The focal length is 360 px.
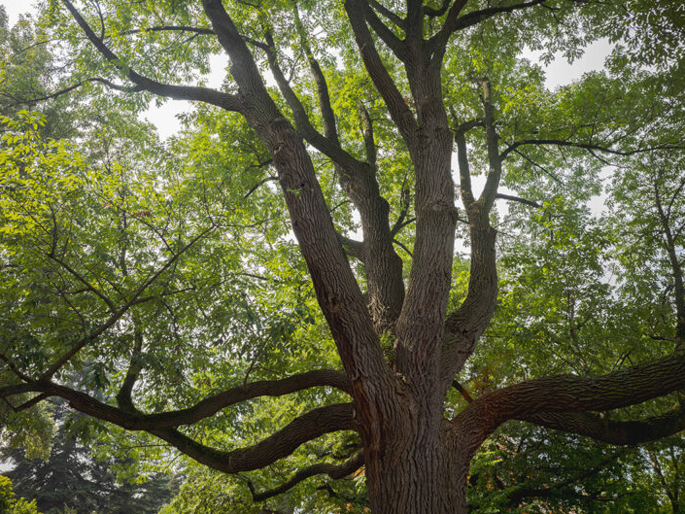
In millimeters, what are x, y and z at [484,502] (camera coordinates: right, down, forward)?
(2133, 3697, 5368)

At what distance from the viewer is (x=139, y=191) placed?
19.4 ft

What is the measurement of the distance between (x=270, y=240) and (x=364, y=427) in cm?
465

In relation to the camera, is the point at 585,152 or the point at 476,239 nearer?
the point at 476,239

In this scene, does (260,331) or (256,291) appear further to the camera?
(256,291)

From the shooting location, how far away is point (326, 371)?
363cm

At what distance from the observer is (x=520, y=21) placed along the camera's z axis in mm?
6008

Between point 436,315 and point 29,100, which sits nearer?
point 436,315

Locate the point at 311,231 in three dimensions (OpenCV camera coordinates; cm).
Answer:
(-28, -23, 321)

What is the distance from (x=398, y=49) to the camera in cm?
472

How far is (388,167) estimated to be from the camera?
790cm

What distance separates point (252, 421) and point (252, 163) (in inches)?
212

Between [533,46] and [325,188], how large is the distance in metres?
4.65

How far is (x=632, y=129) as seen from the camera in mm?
5828

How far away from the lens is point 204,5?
4097 millimetres

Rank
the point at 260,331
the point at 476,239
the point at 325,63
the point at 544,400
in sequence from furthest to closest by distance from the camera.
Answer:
the point at 325,63
the point at 476,239
the point at 260,331
the point at 544,400

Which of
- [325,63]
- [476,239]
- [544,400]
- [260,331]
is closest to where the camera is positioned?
[544,400]

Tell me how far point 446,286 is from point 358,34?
3343 millimetres

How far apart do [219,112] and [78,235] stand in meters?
3.44

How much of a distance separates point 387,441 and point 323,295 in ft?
4.23

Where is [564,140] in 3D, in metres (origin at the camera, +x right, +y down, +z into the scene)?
(3.59, -1.89, 5.78)

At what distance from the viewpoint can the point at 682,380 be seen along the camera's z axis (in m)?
3.13

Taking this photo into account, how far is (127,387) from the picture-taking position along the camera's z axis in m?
4.57
